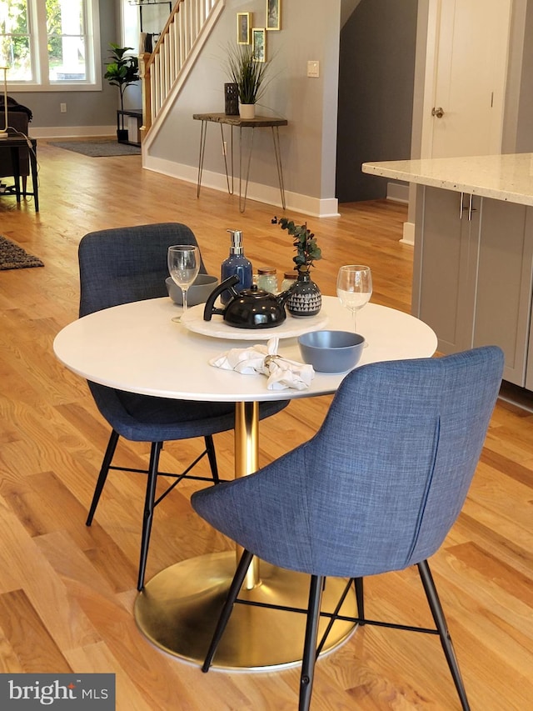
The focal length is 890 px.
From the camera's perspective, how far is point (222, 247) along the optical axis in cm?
637

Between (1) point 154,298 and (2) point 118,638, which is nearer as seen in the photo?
(2) point 118,638

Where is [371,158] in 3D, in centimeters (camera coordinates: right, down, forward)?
(107, -200, 902)

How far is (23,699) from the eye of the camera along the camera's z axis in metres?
1.86

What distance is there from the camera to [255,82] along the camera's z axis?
7895 millimetres

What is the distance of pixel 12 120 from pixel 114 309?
269 inches

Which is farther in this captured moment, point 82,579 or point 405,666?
point 82,579

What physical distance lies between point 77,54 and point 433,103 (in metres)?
9.27

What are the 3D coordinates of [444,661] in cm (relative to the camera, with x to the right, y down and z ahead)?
(40, 69, 201)

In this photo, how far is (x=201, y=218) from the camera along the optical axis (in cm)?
747

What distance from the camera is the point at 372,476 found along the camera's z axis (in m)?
1.47

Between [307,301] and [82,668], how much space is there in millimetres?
971

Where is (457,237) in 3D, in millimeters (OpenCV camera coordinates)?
(796, -492, 3688)

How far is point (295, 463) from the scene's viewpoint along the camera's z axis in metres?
1.53

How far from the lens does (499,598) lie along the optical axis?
2260mm

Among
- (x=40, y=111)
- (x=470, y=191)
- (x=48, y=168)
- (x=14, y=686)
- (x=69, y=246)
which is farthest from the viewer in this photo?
(x=40, y=111)

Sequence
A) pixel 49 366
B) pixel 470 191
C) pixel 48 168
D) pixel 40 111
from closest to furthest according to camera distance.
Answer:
1. pixel 470 191
2. pixel 49 366
3. pixel 48 168
4. pixel 40 111

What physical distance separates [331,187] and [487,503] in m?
5.22

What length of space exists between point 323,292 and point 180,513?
8.68ft

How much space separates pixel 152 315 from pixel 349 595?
86cm

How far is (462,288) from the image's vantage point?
146 inches

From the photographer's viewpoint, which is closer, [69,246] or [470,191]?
[470,191]

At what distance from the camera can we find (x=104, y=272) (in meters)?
2.56
